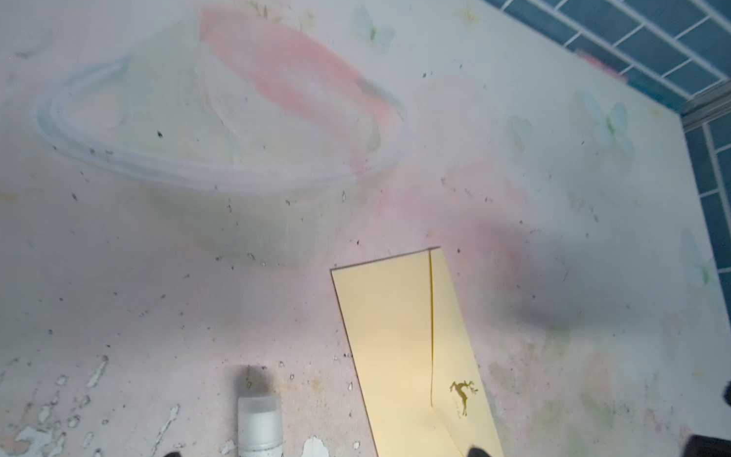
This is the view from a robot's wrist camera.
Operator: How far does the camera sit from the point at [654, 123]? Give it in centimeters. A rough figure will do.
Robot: 60 cm
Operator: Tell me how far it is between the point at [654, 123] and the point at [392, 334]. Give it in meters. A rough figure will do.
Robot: 0.59 m
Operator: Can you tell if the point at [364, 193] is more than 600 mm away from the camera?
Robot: No
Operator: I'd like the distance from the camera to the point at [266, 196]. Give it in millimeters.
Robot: 236 mm
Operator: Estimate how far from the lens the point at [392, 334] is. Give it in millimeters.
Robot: 251 mm
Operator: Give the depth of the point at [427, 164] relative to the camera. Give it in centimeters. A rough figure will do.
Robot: 33 cm
